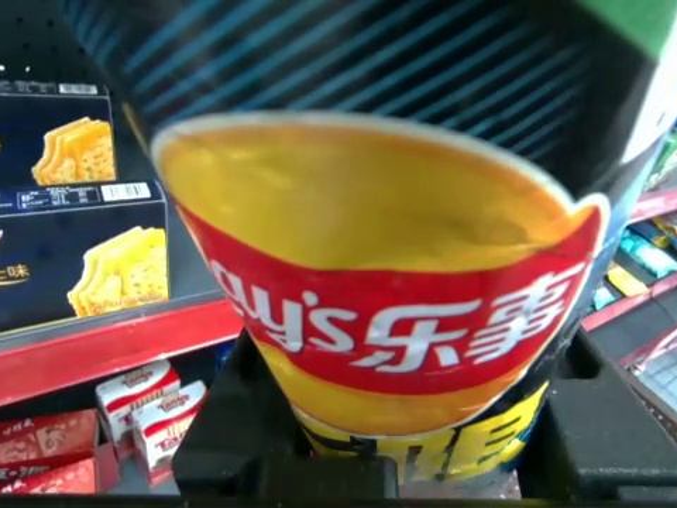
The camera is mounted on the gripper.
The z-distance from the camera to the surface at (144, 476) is 25.3 in.
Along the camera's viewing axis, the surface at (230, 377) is 3.5 in out.
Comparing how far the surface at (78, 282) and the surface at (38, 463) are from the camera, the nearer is the surface at (78, 282).
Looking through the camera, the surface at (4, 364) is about 13.6 in away.
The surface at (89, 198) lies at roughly 13.1 in from the camera.
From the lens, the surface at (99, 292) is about 14.4 in away.
